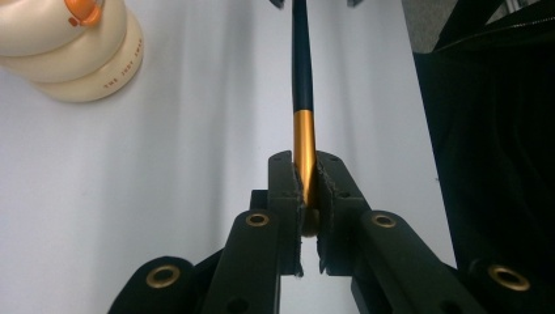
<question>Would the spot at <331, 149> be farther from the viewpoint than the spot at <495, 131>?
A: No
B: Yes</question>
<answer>A</answer>
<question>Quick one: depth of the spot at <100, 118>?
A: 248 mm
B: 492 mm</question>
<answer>A</answer>
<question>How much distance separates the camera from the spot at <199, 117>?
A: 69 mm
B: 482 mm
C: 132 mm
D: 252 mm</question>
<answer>D</answer>
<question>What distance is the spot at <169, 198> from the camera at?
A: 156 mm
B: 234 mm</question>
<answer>B</answer>
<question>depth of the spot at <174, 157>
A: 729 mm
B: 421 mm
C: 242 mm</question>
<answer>C</answer>
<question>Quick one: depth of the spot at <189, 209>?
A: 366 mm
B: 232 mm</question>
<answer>B</answer>
